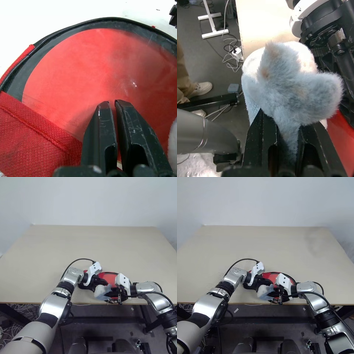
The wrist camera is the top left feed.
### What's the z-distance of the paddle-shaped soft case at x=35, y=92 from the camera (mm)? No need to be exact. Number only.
104

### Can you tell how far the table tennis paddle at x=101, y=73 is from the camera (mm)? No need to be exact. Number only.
120

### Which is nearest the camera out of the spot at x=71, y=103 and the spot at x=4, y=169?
spot at x=4, y=169

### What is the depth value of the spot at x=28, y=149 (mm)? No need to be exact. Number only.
83

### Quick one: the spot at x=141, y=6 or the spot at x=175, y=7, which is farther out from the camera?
spot at x=141, y=6

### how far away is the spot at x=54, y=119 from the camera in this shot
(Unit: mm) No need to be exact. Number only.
97

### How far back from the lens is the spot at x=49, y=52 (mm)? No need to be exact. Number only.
124

